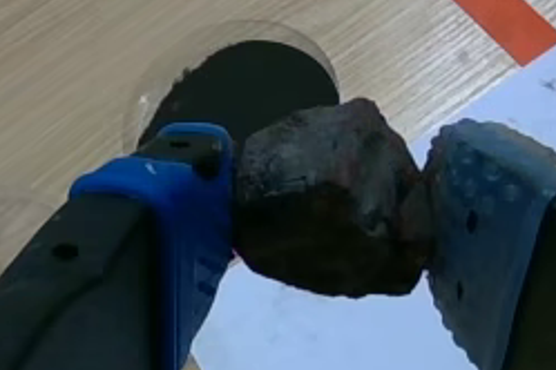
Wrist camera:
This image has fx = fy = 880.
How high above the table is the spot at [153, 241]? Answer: 188 millimetres
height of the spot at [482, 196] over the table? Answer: 173 millimetres
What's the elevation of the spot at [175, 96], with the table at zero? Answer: 0 millimetres
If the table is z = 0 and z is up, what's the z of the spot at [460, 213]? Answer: 166 millimetres
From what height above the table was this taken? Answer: 290 millimetres
